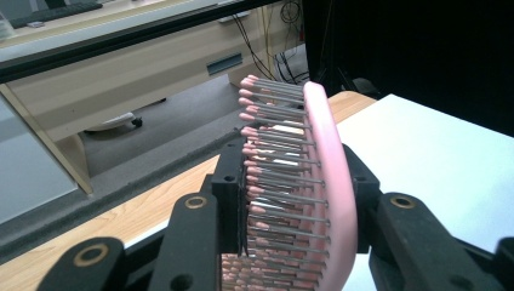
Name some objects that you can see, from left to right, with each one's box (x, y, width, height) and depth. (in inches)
1. beige office desk: [0, 92, 375, 199], 14.6 in
2. beige office desk: [0, 0, 296, 193], 43.5 in
3. black cable: [280, 0, 21, 24], 59.1 in
4. white paper sheet: [338, 96, 176, 195], 12.8 in

